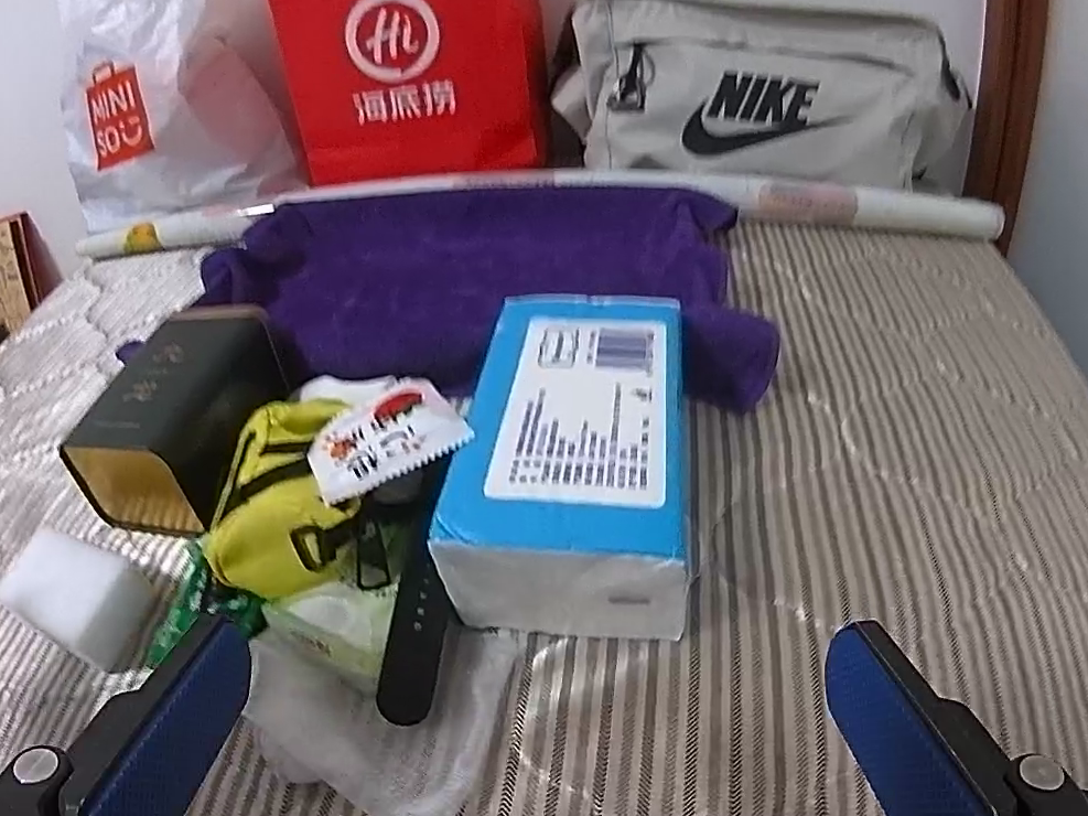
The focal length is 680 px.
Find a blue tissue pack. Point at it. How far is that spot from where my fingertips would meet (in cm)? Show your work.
Where the fingertips would meet: at (544, 615), depth: about 12.9 cm
Blue tissue pack: at (558, 521), depth: about 22.8 cm
Ahead = object depth - fingertip depth = 22.8 - 12.9 = 9.9 cm
Right of the fingertips: about 0.5 cm
Down from the fingertips: about -0.5 cm
Straight-line distance = sqrt(ahead^2 + right^2 + down^2) = sqrt(9.9^2 + 0.5^2 + (-0.5)^2) = 9.9 cm
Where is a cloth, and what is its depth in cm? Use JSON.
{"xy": [392, 281], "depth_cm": 47.5}
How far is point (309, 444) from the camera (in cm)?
29.7
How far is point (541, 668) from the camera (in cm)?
25.0
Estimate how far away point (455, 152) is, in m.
0.58
